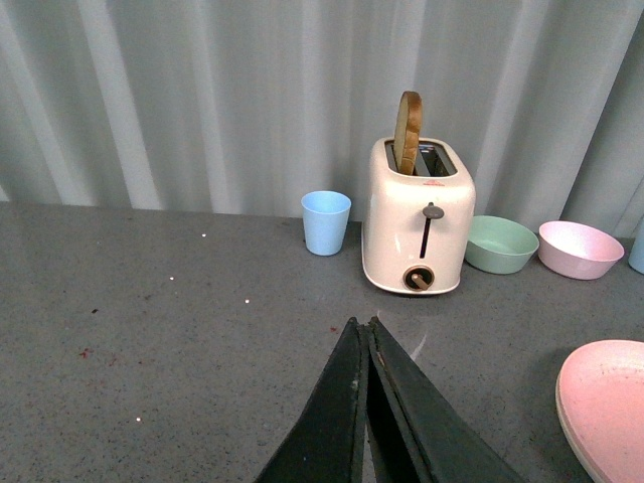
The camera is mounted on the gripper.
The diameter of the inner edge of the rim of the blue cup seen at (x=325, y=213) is 2.8 inches.
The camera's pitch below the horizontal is 31°.
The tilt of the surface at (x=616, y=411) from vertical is 84°.
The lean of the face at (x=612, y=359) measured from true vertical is 36°.
